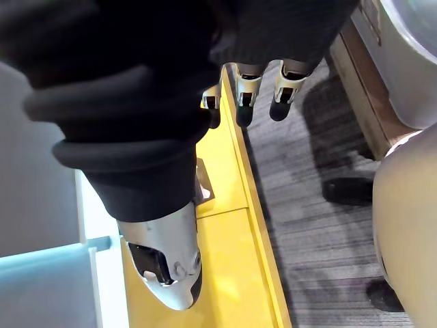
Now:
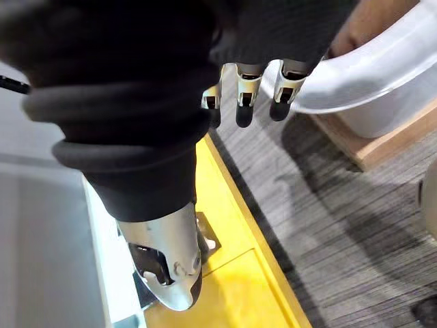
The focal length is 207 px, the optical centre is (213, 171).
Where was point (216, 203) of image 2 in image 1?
[220, 153]
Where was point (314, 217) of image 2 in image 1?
[309, 191]
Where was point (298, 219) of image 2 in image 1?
[292, 189]
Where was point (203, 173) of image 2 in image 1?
hidden
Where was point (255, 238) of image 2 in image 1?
[251, 198]
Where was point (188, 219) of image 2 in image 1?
on the gripper
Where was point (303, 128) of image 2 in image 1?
[330, 98]
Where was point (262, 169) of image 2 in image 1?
[271, 131]
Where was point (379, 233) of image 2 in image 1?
[366, 220]
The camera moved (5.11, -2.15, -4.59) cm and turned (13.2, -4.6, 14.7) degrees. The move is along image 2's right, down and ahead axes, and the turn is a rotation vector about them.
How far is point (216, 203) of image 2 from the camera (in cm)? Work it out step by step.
Same point in image 1: (220, 153)
Lens distortion: small
Corrected for the turn = (220, 153) rotated by (-13.2, 4.6, -14.7) degrees = (238, 197)
Disparity in x = 238 - 216 = 22 px
Pixels from centre = 238 - 213 = 25 px
Depth = (focal length * move right - pixels from centre * move ahead) / disparity = (207 * 5.11 - 25 * (-4.59)) / 22 = (1057.77 - (-114.75)) / 22 = 1172.52 / 22 = 53.3 cm
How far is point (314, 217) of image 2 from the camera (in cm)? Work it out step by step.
Same point in image 1: (309, 191)
Lens distortion: small
Corrected for the turn = (309, 191) rotated by (-13.2, 4.6, -14.7) degrees = (342, 213)
Disparity in x = 342 - 314 = 28 px
Pixels from centre = 342 - 213 = 129 px
Depth = (focal length * move right - pixels from centre * move ahead) / disparity = (207 * 5.11 - 129 * (-4.59)) / 28 = (1057.77 - (-592.11)) / 28 = 1649.88 / 28 = 58.9 cm
